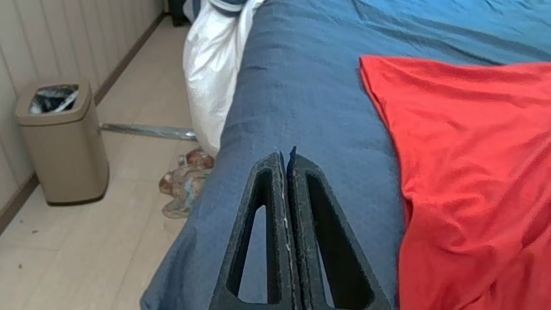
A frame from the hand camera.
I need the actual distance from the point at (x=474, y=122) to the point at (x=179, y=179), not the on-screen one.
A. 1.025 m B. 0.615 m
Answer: A.
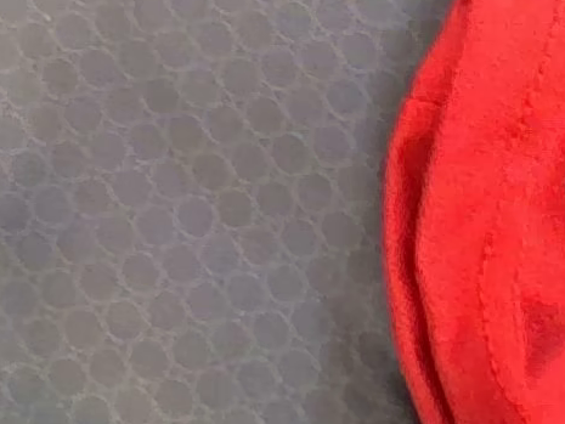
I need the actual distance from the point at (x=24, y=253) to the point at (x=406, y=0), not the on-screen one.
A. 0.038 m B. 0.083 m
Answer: B.
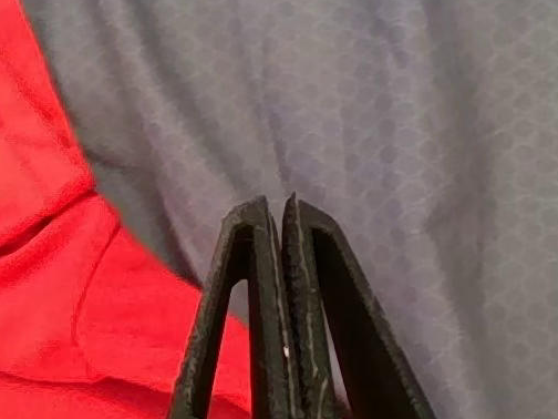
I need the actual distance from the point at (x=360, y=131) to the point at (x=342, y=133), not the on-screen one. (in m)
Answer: 0.006 m
